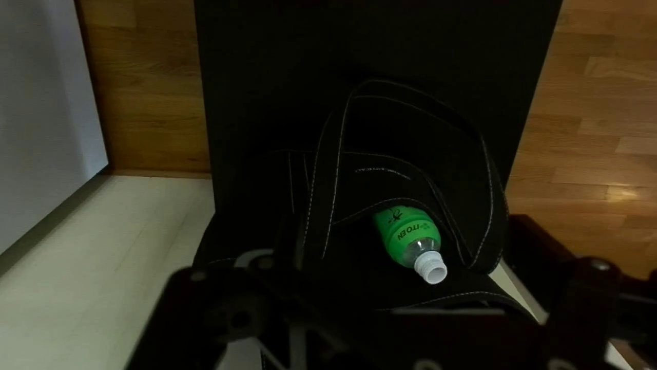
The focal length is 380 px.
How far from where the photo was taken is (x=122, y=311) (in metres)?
0.704

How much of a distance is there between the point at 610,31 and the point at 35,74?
139.3 centimetres

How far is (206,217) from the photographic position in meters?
0.988

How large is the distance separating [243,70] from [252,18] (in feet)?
0.256

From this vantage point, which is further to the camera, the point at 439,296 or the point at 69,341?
the point at 69,341

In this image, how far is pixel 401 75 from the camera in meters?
0.607

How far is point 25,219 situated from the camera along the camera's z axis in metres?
0.797

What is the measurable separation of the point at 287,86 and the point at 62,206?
2.423 feet

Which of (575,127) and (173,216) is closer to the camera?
(173,216)

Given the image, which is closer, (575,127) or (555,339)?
(555,339)

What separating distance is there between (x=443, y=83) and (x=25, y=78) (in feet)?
2.709

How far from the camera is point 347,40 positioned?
1.903 feet

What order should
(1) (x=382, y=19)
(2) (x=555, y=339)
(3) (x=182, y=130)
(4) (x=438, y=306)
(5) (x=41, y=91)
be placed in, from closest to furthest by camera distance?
1. (2) (x=555, y=339)
2. (4) (x=438, y=306)
3. (1) (x=382, y=19)
4. (5) (x=41, y=91)
5. (3) (x=182, y=130)

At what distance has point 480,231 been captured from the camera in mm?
460

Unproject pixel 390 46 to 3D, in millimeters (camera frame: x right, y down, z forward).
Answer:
(94, -218, 586)

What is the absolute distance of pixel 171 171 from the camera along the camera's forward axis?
115.9 centimetres

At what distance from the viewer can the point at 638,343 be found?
4.51 inches

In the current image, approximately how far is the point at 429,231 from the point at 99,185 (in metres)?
1.025

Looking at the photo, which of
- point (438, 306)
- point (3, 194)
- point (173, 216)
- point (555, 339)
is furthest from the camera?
point (173, 216)

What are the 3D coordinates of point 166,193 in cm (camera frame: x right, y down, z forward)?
(-47.2, 2.0, 108.1)

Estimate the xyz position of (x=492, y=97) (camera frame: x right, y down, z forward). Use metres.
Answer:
(0.269, -0.148, 0.625)

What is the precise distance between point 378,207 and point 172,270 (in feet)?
1.814

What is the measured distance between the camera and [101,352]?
0.626 meters
